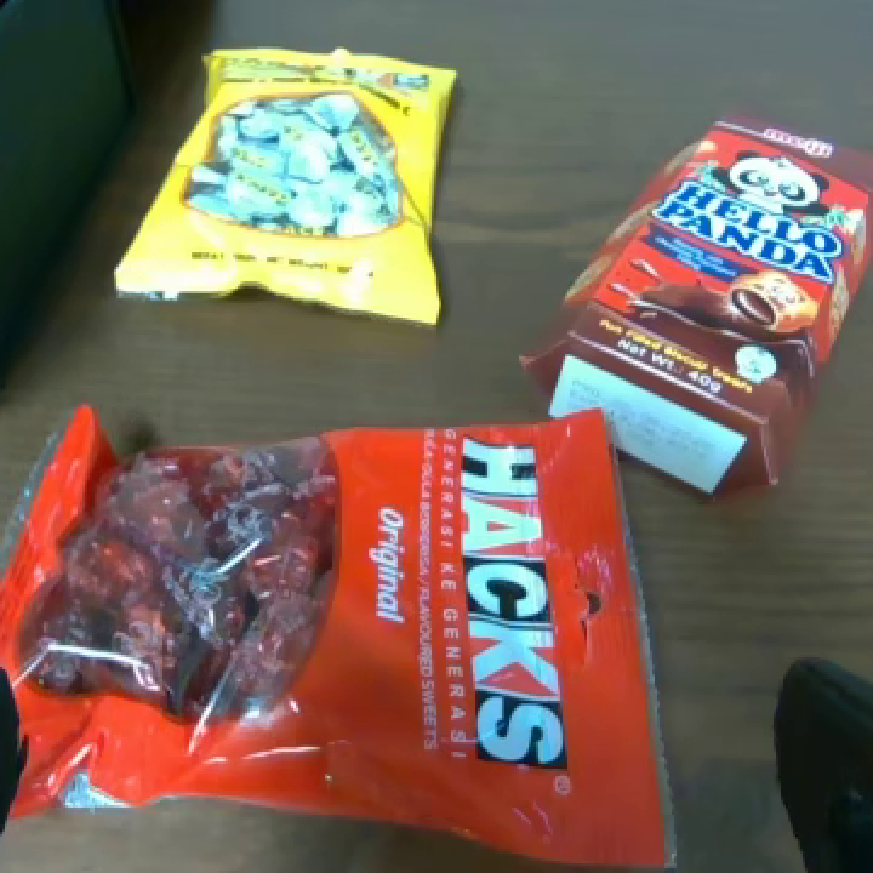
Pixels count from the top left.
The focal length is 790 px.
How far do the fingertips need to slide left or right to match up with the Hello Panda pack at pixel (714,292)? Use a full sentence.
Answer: To be in line with the Hello Panda pack at pixel (714,292), the fingertips should slide 9.7cm to the right.
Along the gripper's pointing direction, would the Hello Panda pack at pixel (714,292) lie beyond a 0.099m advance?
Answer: Yes
